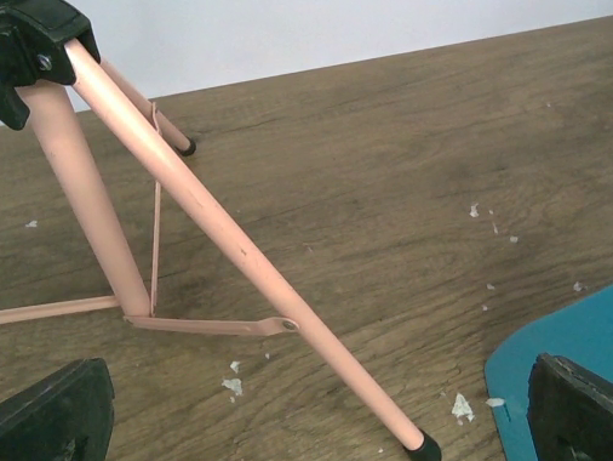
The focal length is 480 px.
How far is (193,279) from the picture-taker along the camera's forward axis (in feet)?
1.328

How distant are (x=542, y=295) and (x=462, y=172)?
155 millimetres

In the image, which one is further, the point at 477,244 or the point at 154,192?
the point at 154,192

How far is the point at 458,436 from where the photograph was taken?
32.7 cm

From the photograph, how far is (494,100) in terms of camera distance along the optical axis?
1.905 feet

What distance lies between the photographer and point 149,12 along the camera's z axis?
499 mm

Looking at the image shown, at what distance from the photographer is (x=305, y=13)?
56.0 cm

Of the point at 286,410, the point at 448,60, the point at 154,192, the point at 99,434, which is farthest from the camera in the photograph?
the point at 448,60

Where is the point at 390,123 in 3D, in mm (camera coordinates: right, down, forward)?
(98, -125, 547)

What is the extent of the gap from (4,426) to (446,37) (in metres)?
0.706

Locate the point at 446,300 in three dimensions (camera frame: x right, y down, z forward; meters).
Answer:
(0.117, 0.058, 0.396)

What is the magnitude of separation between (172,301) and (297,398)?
129 mm

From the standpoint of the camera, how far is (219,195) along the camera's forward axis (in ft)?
1.533

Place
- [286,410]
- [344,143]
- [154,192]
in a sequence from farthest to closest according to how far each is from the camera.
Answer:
[344,143], [154,192], [286,410]

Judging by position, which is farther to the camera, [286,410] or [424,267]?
[424,267]

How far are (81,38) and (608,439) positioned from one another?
191mm

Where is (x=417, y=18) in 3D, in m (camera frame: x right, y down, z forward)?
(0.148, -0.283, 0.618)

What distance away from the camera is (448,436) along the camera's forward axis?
0.327 meters

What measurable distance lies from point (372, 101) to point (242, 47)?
16.9cm

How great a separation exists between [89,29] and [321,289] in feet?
0.907

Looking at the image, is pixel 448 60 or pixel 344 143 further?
pixel 448 60

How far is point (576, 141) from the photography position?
533mm

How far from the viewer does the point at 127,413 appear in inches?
13.15
